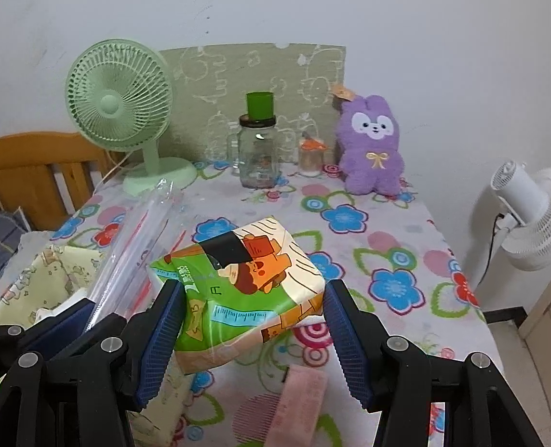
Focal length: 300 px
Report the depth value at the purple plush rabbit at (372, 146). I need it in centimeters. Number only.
54.6
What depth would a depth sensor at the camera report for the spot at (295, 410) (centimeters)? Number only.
23.3
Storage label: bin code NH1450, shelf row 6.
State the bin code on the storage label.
The bin code is NH1450.
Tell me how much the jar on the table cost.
Can't tell from a photo.
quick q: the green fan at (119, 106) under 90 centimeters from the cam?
Yes.
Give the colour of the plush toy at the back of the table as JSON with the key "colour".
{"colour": "purple"}
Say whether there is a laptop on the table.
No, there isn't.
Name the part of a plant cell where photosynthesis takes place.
The chloroplast.
